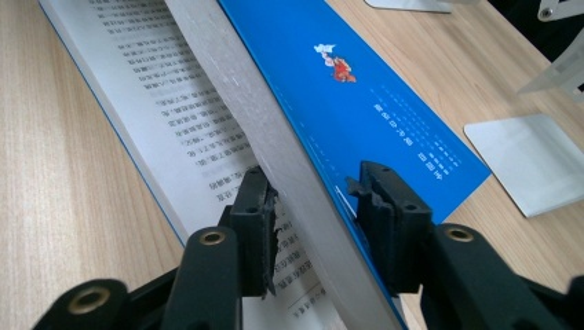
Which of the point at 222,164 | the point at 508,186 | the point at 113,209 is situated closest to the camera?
the point at 113,209

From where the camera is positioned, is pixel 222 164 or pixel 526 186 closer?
pixel 222 164

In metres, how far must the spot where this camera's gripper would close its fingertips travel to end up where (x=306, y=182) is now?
0.025

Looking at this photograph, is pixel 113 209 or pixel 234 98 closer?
pixel 234 98

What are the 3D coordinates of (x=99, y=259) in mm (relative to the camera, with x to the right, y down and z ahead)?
(-80, 39, 123)

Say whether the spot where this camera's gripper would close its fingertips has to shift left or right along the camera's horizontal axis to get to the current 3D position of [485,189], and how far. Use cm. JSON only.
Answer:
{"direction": "right", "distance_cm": 13.3}

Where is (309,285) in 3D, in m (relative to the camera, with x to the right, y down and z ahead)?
(0.007, 0.050, 0.123)

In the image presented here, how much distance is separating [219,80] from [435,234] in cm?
7.6

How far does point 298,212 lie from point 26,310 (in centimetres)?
10.8

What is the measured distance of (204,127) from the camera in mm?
167

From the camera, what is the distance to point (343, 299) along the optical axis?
3.18 inches

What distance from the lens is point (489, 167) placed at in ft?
0.758

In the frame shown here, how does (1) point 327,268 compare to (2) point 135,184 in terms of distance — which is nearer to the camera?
(1) point 327,268

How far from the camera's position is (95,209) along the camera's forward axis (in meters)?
0.132

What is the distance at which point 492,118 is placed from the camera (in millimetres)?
271

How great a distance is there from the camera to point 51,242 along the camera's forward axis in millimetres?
121

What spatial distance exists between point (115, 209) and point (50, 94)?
7.5 centimetres

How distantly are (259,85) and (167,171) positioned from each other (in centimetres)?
8.0

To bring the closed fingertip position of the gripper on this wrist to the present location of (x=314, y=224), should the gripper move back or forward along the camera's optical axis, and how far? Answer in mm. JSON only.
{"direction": "back", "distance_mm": 27}

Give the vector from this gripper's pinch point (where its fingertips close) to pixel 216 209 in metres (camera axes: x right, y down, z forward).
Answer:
(-0.045, 0.015, 0.032)

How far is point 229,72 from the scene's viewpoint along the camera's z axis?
96 mm

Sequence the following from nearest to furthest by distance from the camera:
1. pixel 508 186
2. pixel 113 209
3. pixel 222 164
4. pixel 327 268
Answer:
pixel 327 268 → pixel 113 209 → pixel 222 164 → pixel 508 186

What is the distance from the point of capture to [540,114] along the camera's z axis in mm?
299

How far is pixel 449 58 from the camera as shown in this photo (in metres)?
0.304

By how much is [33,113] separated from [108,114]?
3.2cm

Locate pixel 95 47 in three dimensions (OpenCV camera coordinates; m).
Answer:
(-0.114, -0.068, 0.173)

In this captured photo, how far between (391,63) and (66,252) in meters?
0.263
